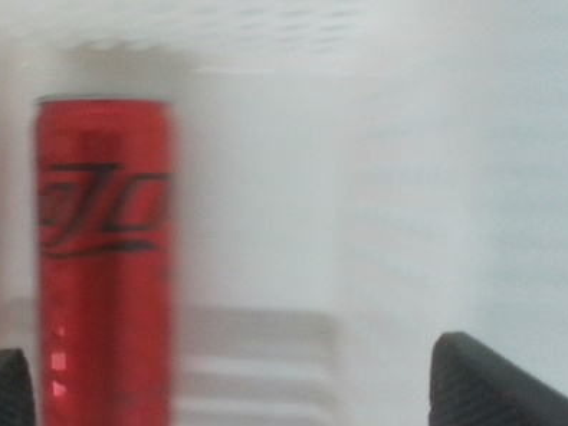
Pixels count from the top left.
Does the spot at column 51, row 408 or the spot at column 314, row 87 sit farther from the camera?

the spot at column 314, row 87

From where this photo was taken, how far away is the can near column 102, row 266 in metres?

0.23 m

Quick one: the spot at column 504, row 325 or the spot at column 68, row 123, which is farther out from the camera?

the spot at column 504, row 325

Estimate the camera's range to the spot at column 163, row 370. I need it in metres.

0.25 m

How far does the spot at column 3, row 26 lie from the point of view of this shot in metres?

0.25 m

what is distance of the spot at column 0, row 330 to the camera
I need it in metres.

0.28 m

